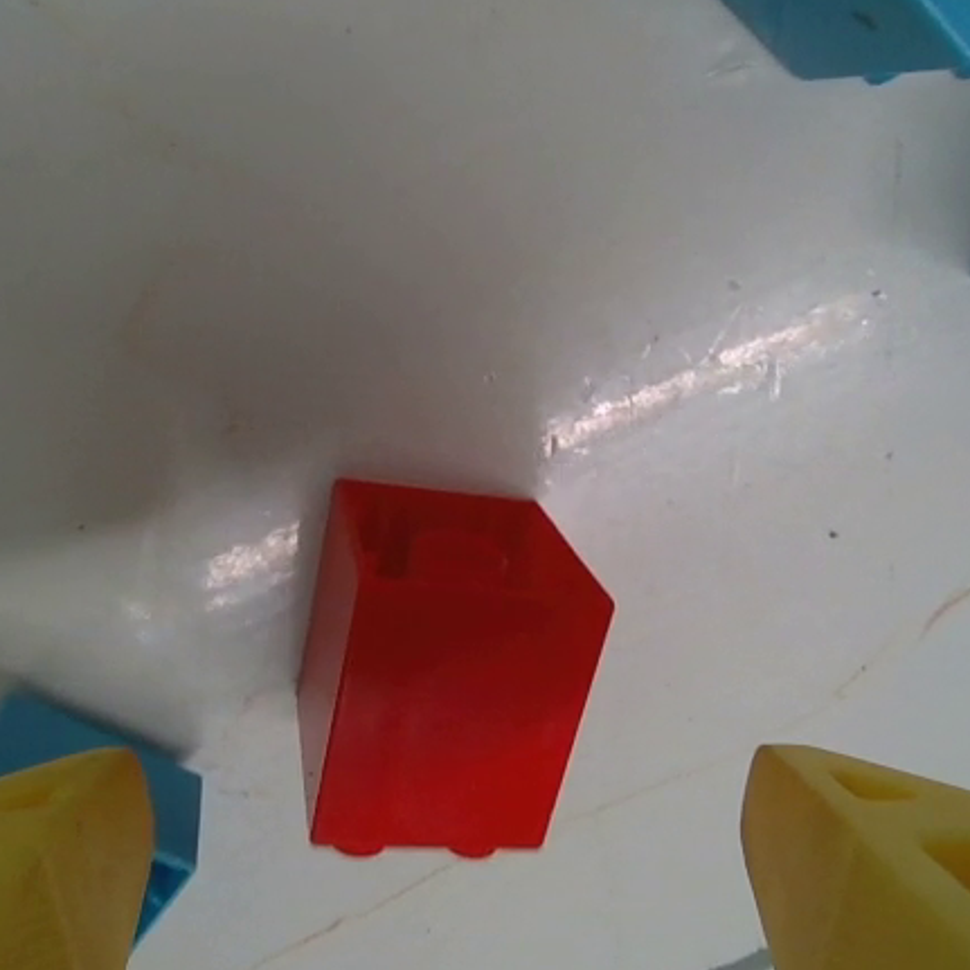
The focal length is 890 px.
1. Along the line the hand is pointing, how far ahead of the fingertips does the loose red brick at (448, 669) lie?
approximately 15 millimetres
